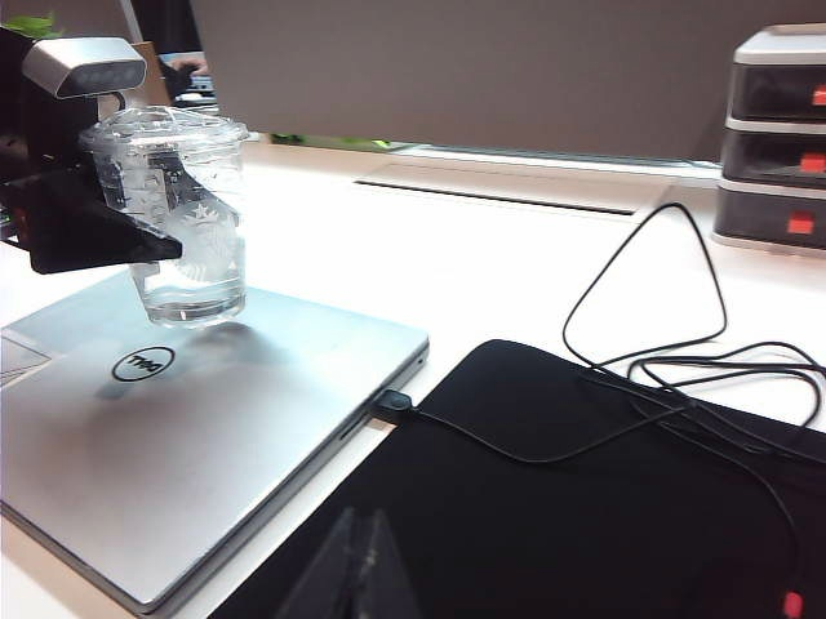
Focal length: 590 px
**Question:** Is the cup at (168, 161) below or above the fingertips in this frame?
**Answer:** above

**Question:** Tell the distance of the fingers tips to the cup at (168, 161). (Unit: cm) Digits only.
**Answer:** 30

